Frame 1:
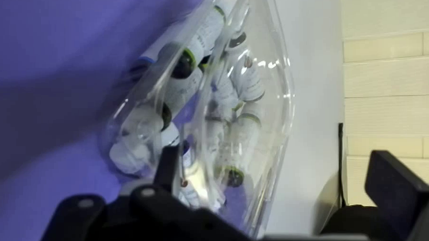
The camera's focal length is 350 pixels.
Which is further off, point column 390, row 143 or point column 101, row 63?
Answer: Point column 390, row 143.
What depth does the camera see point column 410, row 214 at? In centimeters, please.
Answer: About 12.9 cm.
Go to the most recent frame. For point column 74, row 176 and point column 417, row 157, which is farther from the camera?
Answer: Point column 417, row 157.
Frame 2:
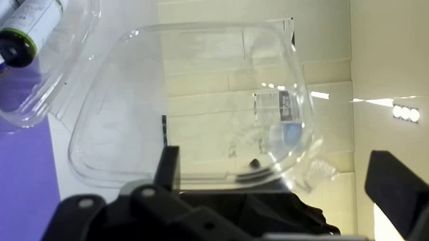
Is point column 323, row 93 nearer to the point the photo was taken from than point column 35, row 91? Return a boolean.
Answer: False
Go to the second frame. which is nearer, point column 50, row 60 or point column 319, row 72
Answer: Point column 50, row 60.
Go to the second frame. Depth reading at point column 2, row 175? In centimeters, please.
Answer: About 24.3 cm.
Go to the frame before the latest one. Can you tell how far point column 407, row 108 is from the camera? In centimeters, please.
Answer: About 409.1 cm.
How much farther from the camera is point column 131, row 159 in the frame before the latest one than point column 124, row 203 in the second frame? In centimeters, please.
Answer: 9.3 cm.
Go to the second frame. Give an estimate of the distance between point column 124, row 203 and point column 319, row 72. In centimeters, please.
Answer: About 503.8 cm.
